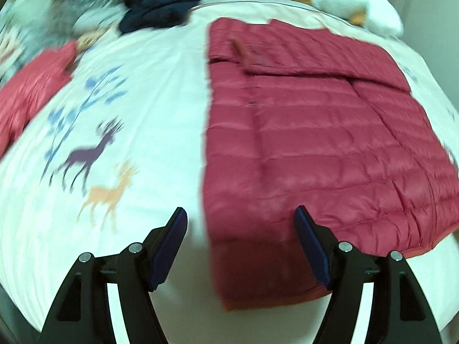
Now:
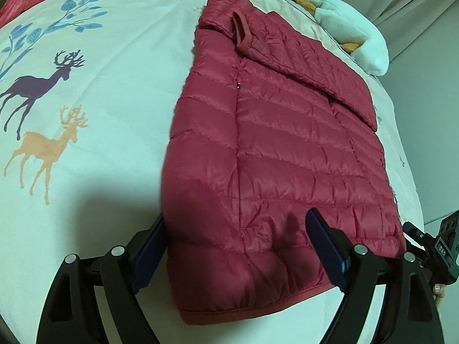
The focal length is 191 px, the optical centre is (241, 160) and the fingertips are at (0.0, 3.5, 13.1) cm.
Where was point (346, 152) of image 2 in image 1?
[374, 126]
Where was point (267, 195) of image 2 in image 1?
[292, 190]
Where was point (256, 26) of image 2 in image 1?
[253, 43]
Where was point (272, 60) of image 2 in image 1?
[278, 68]
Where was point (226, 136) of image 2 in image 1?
[248, 149]
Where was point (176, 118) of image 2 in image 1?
[203, 148]
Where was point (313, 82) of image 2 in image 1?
[324, 71]
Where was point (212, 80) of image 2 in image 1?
[228, 106]
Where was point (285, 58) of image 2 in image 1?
[290, 60]
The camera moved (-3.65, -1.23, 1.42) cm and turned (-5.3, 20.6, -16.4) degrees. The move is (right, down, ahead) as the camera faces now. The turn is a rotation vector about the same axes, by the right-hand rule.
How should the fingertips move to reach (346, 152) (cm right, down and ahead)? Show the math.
In image 1: (374, 126)
Lens distortion: too large to triangulate
Estimated depth ≈ 20.9 cm
Right of the camera ≈ 12.9 cm
Down from the camera ≈ -1.0 cm
From the fingertips = (right, down, depth) − fingertips = (12.9, -1.0, 20.9) − (0.0, 3.5, 13.1) = (12.9, -4.5, 7.8) cm
If I closed now, would that point be between the fingertips? no
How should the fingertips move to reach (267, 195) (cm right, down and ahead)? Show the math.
In image 1: (292, 190)
Lens distortion: small
Corrected for the turn = (292, 190) rotated by (5.3, -20.6, 16.4) degrees = (215, 175)
Shift in x = 215 − 267 = -52 px
Pixels from centre = 215 − 241 = -26 px
Depth = (focal length × move right − pixels from centre × move ahead) ÷ shift = (191 × (-3.65) − (-26) × 1.42) ÷ (-52) = (-697.15 − (-36.92)) ÷ (-52) = -660.23 ÷ (-52) = 12.7 cm
Right of the camera = (x − centre x) × depth ÷ focal length = (267 − 241) × 12.7 ÷ 191 = 1.7 cm
Down from the camera = (y − centre y) × depth ÷ focal length = (195 − 160) × 12.7 ÷ 191 = 2.3 cm
From the fingertips = (right, down, depth) − fingertips = (1.7, 2.3, 12.7) − (0.0, 3.5, 13.1) = (1.7, -1.2, -0.4) cm
If I closed now, would that point be between the fingertips? maybe
